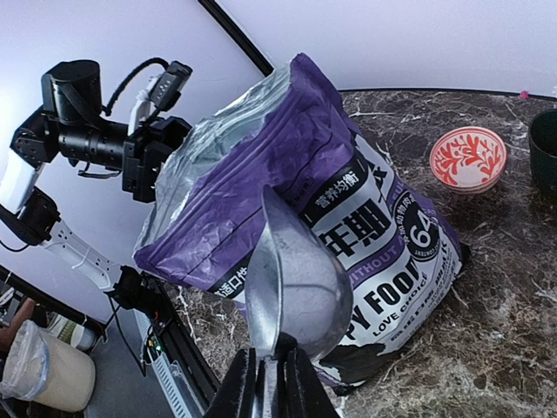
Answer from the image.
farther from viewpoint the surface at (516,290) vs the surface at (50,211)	The surface at (50,211).
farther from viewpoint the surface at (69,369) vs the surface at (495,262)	The surface at (69,369).
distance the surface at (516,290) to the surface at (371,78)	60 cm.
